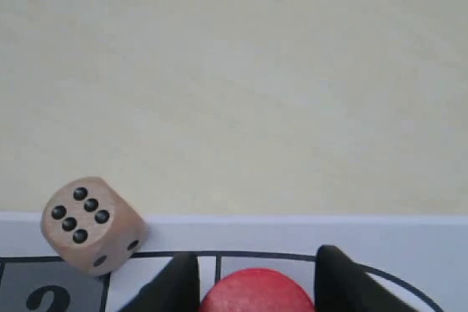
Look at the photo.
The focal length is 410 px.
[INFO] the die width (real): 0.04 metres
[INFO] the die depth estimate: 0.15 metres
